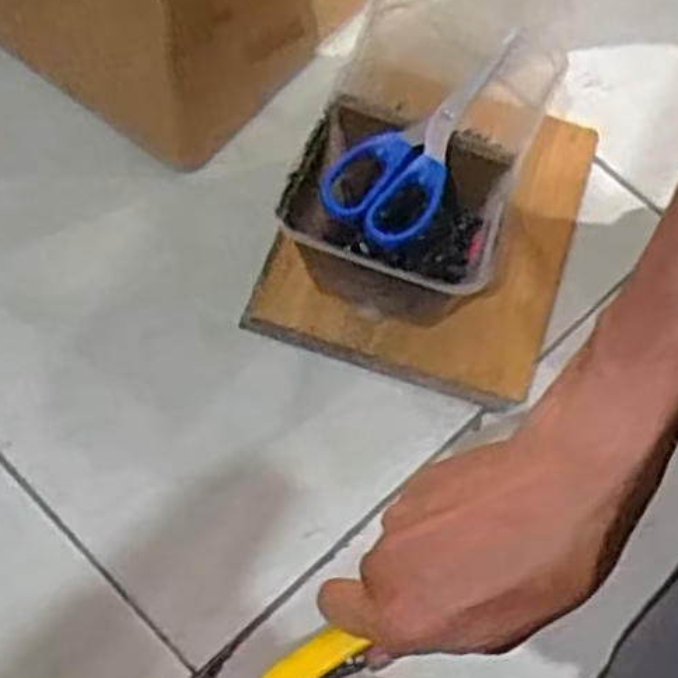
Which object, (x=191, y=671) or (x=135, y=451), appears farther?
(x=135, y=451)

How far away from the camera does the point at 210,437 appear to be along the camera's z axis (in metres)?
0.55

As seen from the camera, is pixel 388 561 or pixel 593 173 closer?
pixel 388 561

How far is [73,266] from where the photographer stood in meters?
0.59

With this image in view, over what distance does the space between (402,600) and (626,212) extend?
35.9 cm

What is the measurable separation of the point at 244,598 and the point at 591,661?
0.18m

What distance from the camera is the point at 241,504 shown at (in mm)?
531

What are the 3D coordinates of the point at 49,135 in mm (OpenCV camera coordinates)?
(-176, -123, 617)

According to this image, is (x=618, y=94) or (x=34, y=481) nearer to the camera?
(x=34, y=481)

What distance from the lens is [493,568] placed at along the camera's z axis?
0.35 meters

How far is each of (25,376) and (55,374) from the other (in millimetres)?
16

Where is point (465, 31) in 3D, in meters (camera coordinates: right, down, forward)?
(0.084, -0.203, 0.679)

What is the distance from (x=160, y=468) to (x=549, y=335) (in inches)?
9.40

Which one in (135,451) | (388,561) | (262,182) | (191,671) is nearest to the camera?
(388,561)

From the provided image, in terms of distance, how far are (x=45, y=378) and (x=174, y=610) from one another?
0.503 feet

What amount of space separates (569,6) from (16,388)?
45.3 cm

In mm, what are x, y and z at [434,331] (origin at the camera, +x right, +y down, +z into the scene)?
(55, -4, 574)

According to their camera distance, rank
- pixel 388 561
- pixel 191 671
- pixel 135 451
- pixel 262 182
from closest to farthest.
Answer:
pixel 388 561
pixel 191 671
pixel 135 451
pixel 262 182

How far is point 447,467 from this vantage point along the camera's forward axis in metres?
0.38

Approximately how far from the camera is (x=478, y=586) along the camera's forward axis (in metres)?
0.35

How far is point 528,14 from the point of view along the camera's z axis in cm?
69.7

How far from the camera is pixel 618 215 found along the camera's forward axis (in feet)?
2.06

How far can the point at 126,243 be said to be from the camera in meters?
0.59
